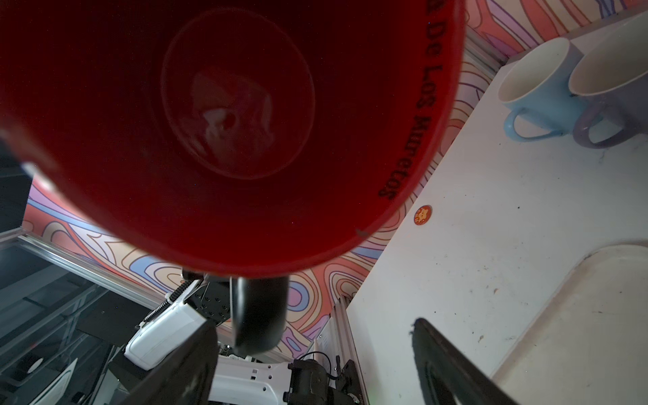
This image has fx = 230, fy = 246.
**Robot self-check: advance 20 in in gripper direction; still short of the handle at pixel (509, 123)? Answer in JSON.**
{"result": false}

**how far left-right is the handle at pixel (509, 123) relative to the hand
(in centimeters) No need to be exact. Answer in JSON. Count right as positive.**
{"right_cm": 28}

